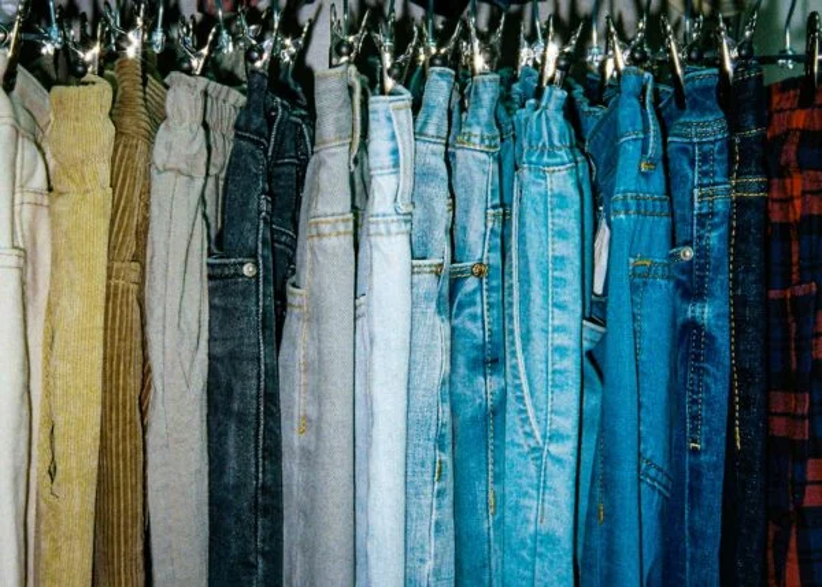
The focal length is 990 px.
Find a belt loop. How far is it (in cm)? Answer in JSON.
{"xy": [650, 127], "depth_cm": 60.0}
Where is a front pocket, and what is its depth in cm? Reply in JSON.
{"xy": [652, 366], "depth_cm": 59.2}
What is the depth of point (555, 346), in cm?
58.4
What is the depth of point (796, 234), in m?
0.575
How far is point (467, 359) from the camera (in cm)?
59.9
